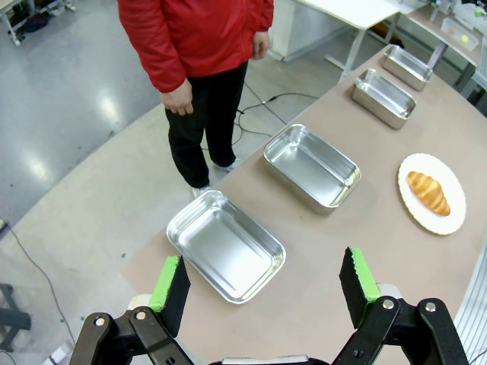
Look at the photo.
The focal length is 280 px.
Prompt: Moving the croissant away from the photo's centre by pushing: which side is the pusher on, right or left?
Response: Left.

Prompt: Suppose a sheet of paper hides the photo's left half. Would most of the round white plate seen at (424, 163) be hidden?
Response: No.

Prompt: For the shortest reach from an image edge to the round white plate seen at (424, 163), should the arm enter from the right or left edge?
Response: Right.

